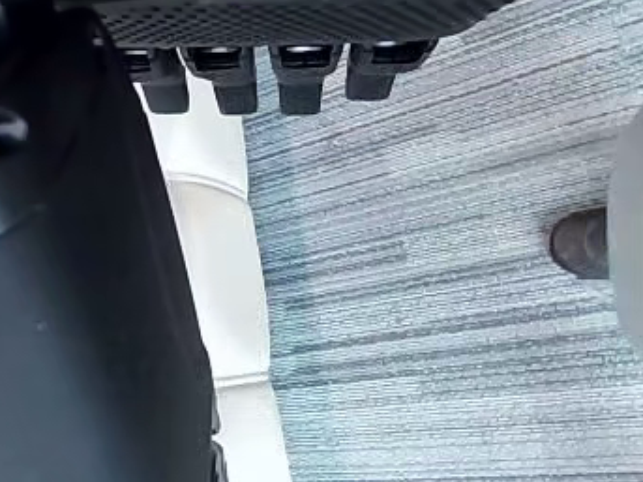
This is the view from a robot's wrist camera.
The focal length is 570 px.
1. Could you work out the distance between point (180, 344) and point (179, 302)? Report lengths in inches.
I get 0.2 inches.
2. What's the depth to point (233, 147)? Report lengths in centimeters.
Roughly 60.0 centimeters from the viewpoint.
